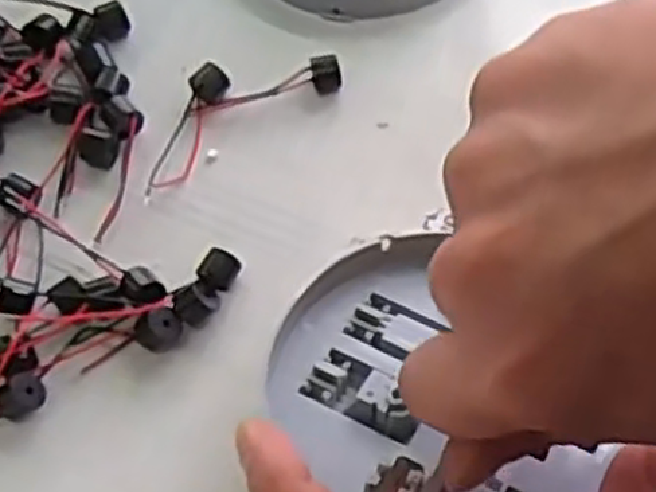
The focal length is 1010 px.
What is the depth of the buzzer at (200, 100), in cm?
34.2
